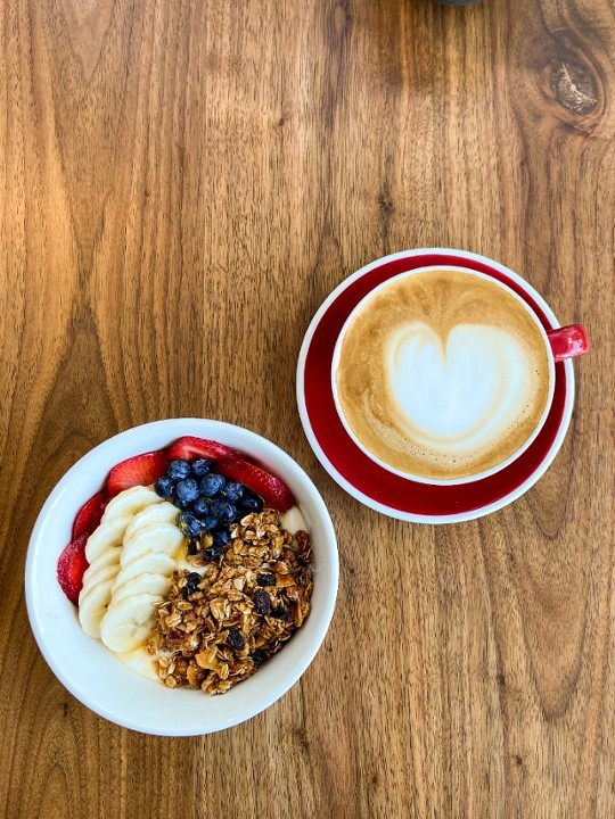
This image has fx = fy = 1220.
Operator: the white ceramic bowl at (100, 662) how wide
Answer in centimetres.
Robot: 16.6
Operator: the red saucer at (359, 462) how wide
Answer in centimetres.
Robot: 15.5
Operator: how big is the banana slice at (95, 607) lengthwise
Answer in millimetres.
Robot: 30
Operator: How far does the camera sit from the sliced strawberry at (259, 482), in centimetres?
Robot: 65.2
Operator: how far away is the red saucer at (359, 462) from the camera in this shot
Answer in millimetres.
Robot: 699
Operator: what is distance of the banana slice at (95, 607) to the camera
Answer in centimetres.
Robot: 64.4
